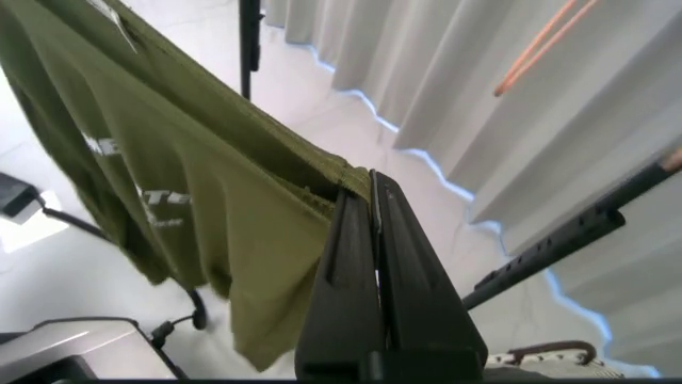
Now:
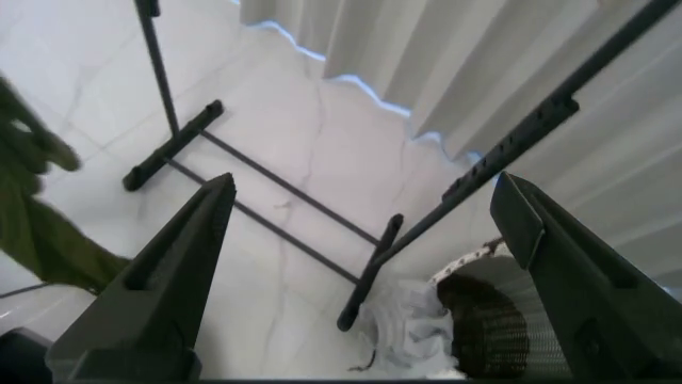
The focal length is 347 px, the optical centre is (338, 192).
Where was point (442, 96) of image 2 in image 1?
[507, 187]
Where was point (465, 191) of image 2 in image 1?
[497, 286]
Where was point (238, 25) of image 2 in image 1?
[328, 88]
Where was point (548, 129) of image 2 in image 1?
[589, 238]
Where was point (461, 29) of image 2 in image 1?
[537, 126]
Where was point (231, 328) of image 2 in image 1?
[240, 364]
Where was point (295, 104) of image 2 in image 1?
[361, 166]
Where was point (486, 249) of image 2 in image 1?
[510, 356]
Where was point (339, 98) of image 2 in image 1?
[404, 170]
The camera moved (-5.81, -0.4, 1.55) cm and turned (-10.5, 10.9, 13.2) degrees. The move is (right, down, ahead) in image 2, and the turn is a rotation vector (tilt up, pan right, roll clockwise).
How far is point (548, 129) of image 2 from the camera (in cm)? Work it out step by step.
In image 1: (589, 238)
Lens distortion: small
Corrected for the turn = (589, 238) rotated by (10.5, -10.9, -13.2) degrees = (498, 127)
Parallax in x = 498 - 548 = -50 px
Pixels from centre = 498 - 338 = 160 px
Depth = (focal length * move right - pixels from centre * move ahead) / parallax = (347 * (-5.81) - 160 * 1.55) / (-50) = (-2016.07 - 248) / (-50) = -2264.07 / (-50) = 45.3 cm
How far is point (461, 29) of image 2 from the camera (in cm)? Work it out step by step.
In image 1: (537, 126)
Lens distortion: small
Corrected for the turn = (537, 126) rotated by (10.5, -10.9, -13.2) degrees = (440, 29)
Parallax in x = 440 - 461 = -21 px
Pixels from centre = 440 - 338 = 102 px
Depth = (focal length * move right - pixels from centre * move ahead) / parallax = (347 * (-5.81) - 102 * 1.55) / (-21) = (-2016.07 - 158.1) / (-21) = -2174.17 / (-21) = 103.5 cm
